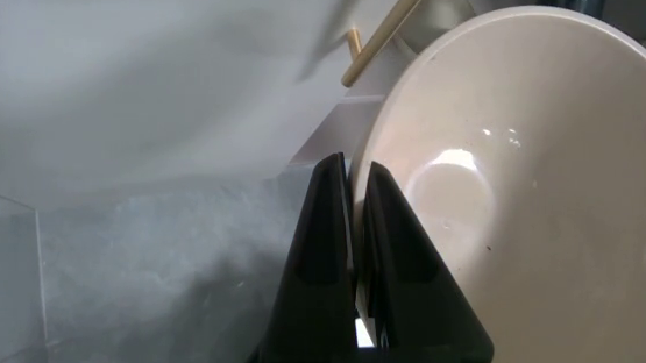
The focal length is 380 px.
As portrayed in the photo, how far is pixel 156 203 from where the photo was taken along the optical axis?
2.433ft

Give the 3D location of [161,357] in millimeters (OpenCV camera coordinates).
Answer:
(-299, 326, 690)

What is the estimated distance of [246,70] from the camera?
12.12 inches

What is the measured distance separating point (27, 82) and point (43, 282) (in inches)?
21.71

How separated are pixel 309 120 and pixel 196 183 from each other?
28.5 centimetres

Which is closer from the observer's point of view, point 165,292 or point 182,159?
point 182,159

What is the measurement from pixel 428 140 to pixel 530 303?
8.8 cm

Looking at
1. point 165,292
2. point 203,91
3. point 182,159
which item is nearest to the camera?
point 203,91

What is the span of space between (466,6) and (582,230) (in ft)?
1.638

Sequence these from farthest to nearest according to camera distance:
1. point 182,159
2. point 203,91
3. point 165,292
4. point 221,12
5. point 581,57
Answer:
point 165,292 > point 182,159 > point 203,91 > point 221,12 > point 581,57

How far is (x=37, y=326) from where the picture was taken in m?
0.627

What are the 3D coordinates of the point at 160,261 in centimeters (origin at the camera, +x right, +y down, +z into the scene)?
(-31.3, 15.3, 72.3)

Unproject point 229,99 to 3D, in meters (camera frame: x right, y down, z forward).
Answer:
(-0.087, -0.077, 0.354)

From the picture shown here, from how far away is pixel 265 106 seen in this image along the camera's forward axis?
392 mm

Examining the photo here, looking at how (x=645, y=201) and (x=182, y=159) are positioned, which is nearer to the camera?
(x=645, y=201)

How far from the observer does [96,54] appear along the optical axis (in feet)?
0.801

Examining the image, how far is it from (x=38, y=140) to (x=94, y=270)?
42.3cm

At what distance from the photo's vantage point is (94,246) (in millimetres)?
691

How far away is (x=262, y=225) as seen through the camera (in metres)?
0.800

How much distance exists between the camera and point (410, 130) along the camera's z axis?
0.154 m

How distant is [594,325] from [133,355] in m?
0.740

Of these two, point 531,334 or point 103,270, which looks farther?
point 103,270

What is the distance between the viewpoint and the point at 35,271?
2.128ft
